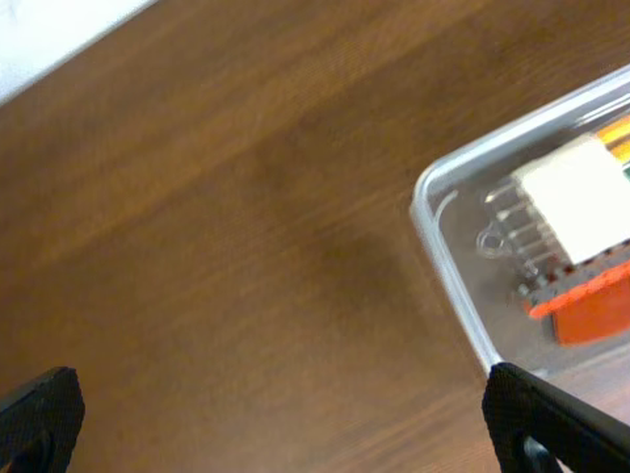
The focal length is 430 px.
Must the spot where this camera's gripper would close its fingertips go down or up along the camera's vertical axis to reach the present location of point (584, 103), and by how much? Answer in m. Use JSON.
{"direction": "up", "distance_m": 0.103}

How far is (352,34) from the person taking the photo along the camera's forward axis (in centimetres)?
33.0

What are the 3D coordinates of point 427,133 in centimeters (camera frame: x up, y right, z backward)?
(7.7, 8.3, -32.5)

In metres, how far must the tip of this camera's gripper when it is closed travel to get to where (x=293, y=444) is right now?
0.266

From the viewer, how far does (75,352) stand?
13.48 inches

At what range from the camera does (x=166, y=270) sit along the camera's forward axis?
0.338 m

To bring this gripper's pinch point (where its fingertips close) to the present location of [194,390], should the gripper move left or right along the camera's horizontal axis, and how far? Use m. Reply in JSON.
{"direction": "left", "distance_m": 0.089}

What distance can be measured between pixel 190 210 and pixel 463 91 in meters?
0.228

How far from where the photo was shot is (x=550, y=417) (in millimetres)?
76

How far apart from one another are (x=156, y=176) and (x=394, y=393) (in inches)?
9.91

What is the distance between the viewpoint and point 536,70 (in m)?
0.321

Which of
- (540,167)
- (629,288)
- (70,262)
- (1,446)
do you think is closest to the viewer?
(1,446)

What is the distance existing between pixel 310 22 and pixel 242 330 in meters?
0.246

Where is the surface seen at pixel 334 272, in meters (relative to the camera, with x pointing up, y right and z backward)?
(-0.028, 0.014, -0.328)

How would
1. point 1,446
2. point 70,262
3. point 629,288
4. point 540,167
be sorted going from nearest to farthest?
point 1,446 < point 540,167 < point 629,288 < point 70,262

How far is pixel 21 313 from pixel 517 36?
0.454m

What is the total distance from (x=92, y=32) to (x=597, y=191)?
0.394m

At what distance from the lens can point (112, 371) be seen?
34.0 cm

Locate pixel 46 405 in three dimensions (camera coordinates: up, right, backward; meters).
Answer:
(-0.033, -0.052, -0.078)

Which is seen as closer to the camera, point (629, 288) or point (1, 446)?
point (1, 446)

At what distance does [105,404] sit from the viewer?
1.115ft

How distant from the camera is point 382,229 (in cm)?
32.6

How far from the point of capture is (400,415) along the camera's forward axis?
32.3 centimetres

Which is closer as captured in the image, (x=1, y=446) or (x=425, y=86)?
(x=1, y=446)

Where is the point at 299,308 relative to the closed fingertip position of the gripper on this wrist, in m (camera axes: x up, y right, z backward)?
(-0.021, -0.005, -0.235)

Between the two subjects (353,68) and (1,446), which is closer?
(1,446)

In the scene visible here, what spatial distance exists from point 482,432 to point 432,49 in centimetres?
28.7
